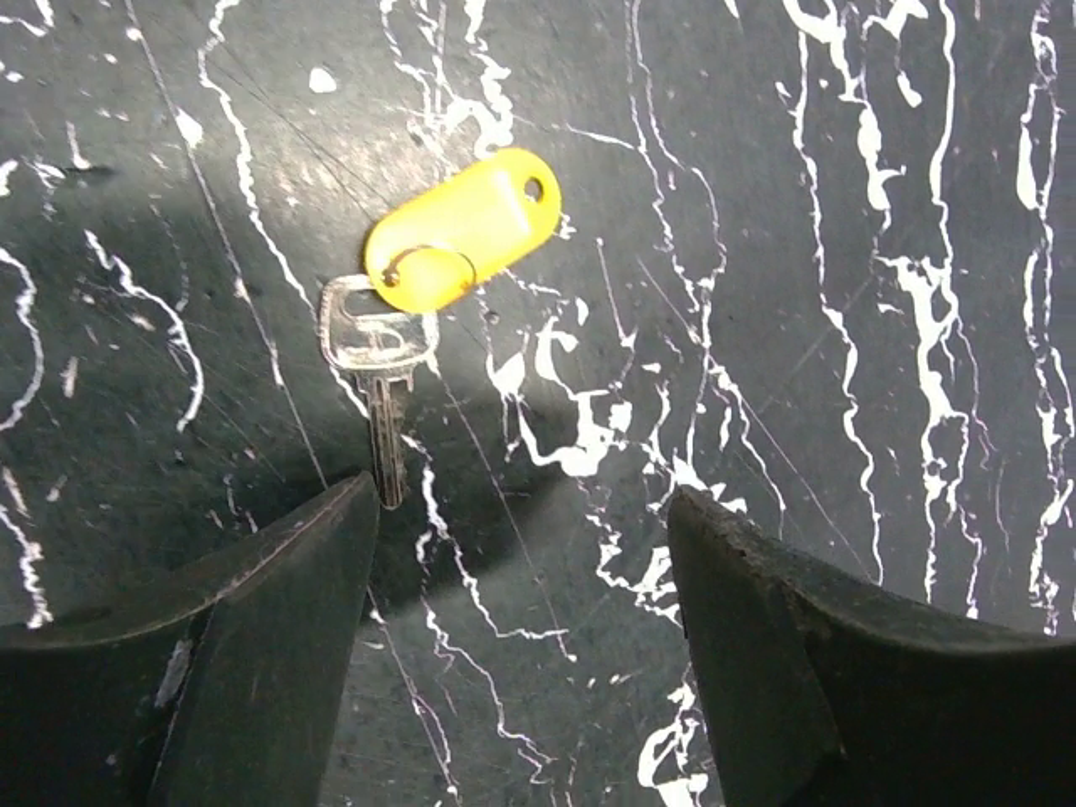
**Question:** Width across the yellow-headed key, please.
**Answer:** 2.1 cm

**Question:** What is the length of the yellow-headed key at its widest or tallest, whichever is longer?
**Answer:** 4.7 cm

